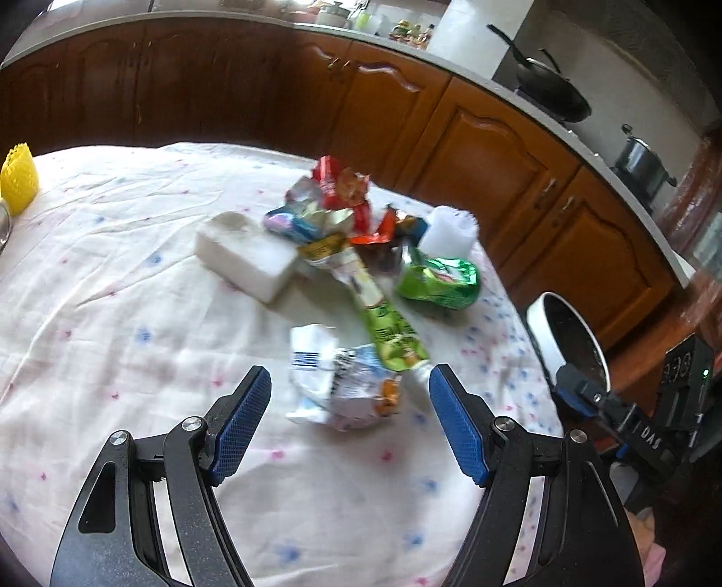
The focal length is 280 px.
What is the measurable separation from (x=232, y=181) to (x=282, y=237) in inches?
5.45

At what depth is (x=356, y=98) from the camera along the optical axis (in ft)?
2.760

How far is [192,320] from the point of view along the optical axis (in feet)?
0.563

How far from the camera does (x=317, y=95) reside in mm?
944

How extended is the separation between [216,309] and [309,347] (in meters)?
0.086

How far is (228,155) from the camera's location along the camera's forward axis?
435mm

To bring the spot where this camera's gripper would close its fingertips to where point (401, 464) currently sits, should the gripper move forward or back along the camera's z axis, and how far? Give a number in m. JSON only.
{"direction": "forward", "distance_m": 0.027}

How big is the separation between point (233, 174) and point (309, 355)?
0.264 metres

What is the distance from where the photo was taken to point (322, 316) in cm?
21.4

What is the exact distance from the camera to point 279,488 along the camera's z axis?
12.6cm

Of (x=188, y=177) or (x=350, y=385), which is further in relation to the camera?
(x=188, y=177)

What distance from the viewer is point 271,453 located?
13.8 centimetres

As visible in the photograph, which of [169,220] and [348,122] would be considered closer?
[169,220]

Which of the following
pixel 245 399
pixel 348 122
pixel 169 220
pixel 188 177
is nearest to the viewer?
pixel 245 399

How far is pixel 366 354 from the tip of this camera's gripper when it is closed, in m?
0.035

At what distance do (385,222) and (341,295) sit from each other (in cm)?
7.8

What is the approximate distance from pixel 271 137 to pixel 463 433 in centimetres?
151.2

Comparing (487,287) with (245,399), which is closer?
(245,399)

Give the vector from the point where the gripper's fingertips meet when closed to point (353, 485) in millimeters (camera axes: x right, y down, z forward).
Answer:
(4, 79, 9)

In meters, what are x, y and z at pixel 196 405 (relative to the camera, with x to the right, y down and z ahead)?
(-0.090, 0.064, 0.139)

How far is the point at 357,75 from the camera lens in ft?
2.593

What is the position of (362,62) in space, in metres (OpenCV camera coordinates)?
(0.055, -0.857, 0.750)

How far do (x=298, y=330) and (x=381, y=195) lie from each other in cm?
29.1

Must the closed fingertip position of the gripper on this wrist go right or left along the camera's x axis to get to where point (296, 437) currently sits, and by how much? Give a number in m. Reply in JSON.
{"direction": "left", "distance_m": 0.030}

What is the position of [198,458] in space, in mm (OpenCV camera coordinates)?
(-42, 45, 60)

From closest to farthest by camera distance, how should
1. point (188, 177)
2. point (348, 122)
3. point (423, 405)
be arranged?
point (423, 405) < point (188, 177) < point (348, 122)

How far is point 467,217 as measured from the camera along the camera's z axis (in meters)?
0.306
